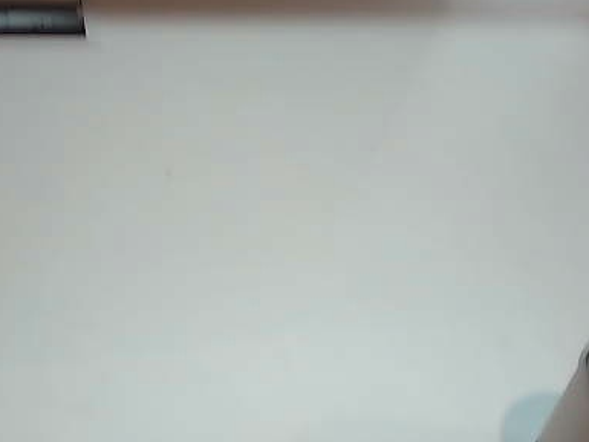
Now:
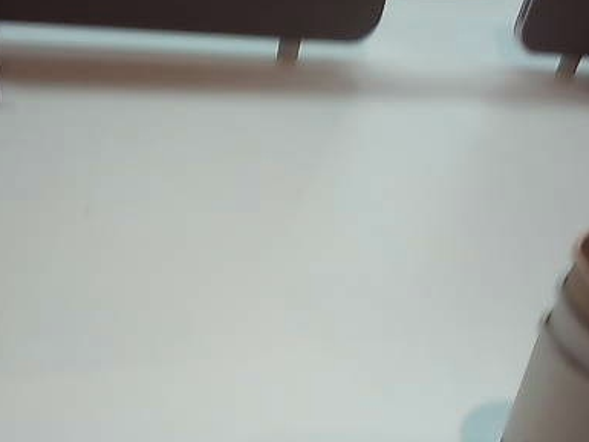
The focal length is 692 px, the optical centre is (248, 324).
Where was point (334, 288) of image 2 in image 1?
[398, 264]
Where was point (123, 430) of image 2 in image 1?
[197, 412]
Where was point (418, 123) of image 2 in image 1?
[510, 54]
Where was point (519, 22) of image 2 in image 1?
out of view
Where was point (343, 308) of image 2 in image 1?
[405, 287]
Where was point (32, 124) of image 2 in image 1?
[117, 68]
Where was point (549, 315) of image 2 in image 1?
out of view
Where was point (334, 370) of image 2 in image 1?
[389, 356]
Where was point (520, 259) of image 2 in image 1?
out of view
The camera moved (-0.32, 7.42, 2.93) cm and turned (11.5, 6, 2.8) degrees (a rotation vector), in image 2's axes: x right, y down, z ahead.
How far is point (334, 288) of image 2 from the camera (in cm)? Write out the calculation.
In image 1: (398, 264)
Lens distortion: small
With the camera's turn undone = (398, 264) rotated by (-11.5, -6, -2.8) degrees = (324, 398)
Disparity in y = 398 - 288 = 110 px
Pixels from centre = 398 - 324 = 74 px
Depth = (focal length * move down - pixels from centre * move ahead) / disparity = (692 * 7.42 - 74 * 2.93) / 110 = (5134.64 - 216.82) / 110 = 4917.82 / 110 = 44.7 cm
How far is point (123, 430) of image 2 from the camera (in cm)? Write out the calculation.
In image 1: (197, 412)
Lens distortion: small
With the camera's turn undone = (197, 412) rotated by (-11.5, -6, -2.8) degrees = (127, 566)
Disparity in y = 566 - 430 = 136 px
Pixels from centre = 566 - 324 = 242 px
Depth = (focal length * move down - pixels from centre * move ahead) / disparity = (692 * 7.42 - 242 * 2.93) / 136 = (5134.64 - 709.06) / 136 = 4425.58 / 136 = 32.5 cm
